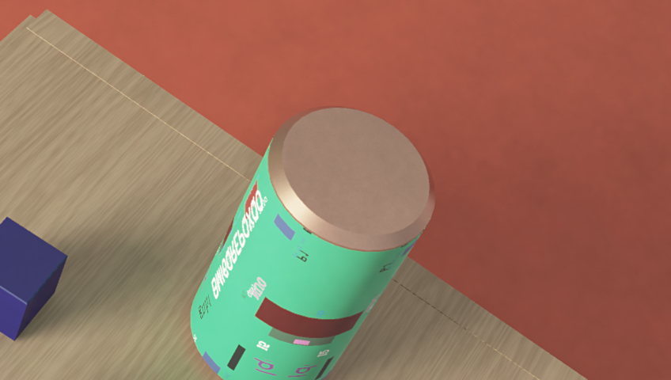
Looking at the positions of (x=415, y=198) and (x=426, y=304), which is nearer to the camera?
(x=415, y=198)

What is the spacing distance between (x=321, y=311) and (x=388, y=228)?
0.162 ft

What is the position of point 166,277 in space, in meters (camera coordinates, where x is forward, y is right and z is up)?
(0.685, -0.073, -0.038)

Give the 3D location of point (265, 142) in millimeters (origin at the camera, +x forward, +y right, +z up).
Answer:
(1085, -48, 32)

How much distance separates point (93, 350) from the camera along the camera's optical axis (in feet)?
2.14

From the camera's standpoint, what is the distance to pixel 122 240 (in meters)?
0.69

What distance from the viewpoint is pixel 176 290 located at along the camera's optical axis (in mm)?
683

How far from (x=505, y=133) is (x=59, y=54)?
0.50 metres

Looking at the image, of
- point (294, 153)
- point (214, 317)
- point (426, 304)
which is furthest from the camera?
point (426, 304)

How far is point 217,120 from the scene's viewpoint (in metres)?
1.08

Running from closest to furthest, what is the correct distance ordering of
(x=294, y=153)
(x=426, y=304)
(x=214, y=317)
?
(x=294, y=153) → (x=214, y=317) → (x=426, y=304)

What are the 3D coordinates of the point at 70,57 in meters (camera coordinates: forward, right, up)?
(0.738, -0.122, 0.061)

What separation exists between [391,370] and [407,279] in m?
0.05

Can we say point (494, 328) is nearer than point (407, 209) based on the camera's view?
No

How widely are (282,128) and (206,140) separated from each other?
0.477 feet

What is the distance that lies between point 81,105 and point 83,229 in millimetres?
68

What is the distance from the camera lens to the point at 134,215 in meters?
0.70

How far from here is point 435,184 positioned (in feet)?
3.65

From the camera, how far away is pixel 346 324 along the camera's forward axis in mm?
625

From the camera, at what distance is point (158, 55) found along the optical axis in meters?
1.10

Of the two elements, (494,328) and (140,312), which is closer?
(140,312)

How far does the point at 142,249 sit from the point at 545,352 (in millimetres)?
190

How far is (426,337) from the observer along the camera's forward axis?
2.335ft
